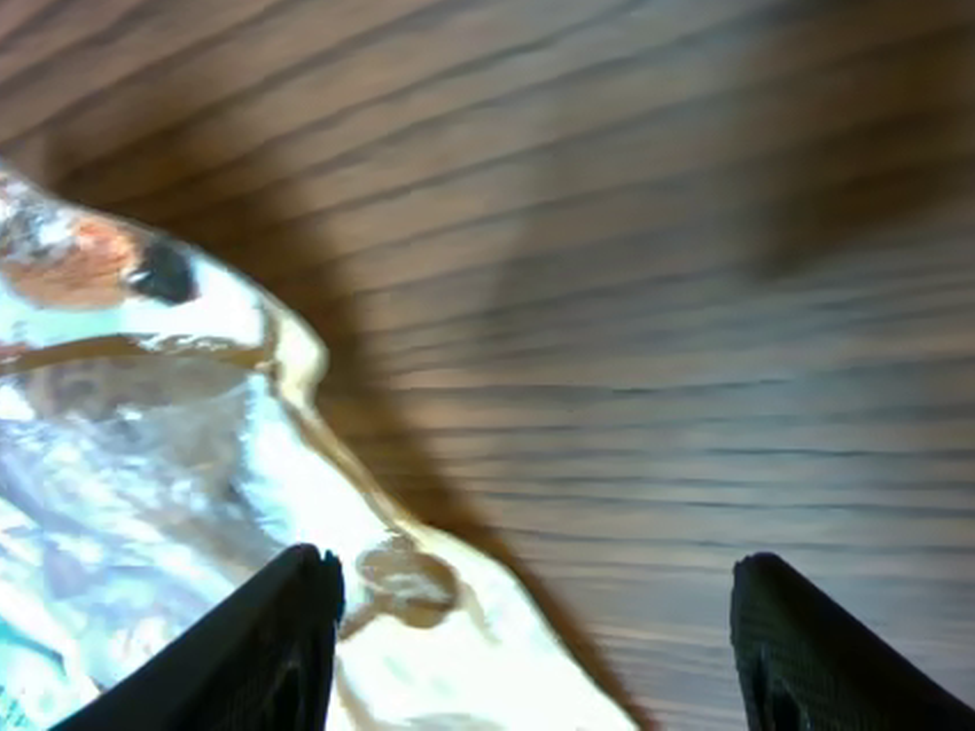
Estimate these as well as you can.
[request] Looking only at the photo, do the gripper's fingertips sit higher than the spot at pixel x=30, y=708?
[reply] Yes.
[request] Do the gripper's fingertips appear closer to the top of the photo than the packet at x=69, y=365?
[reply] No.
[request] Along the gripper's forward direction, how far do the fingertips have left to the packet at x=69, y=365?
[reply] 4.6cm in the pointing direction.
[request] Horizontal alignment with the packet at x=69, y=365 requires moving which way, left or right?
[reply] Left, that's it.
